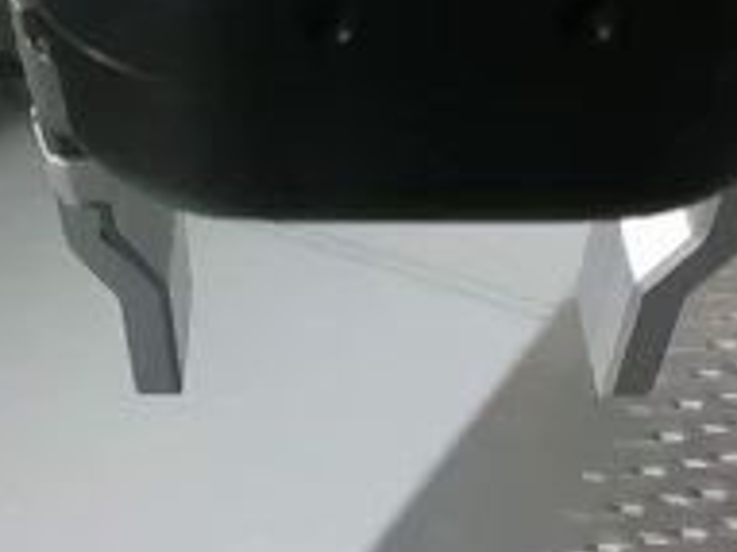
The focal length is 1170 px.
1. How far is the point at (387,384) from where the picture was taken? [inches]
58.4 in
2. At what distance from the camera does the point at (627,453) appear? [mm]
409 mm
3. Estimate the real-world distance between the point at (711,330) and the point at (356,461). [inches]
37.2 in
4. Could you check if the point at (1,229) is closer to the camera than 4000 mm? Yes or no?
yes
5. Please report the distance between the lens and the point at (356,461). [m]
1.378 m
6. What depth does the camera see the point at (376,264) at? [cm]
168.6 cm
